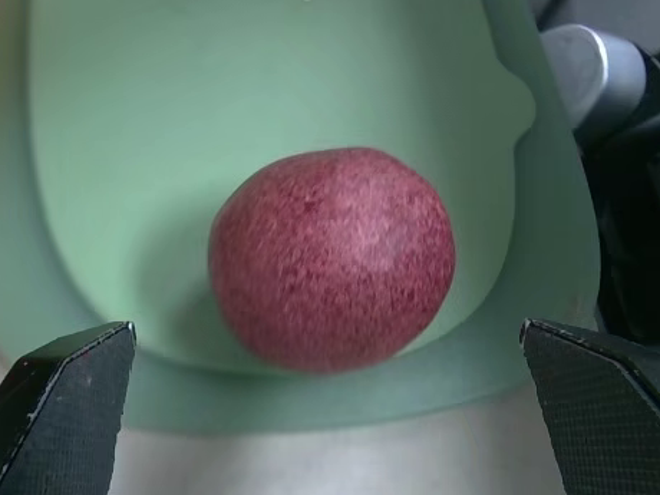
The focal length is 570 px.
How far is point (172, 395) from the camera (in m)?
0.164
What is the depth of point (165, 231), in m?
0.178
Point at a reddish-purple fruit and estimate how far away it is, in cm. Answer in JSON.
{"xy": [333, 258], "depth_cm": 12.2}
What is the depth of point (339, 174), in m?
0.129
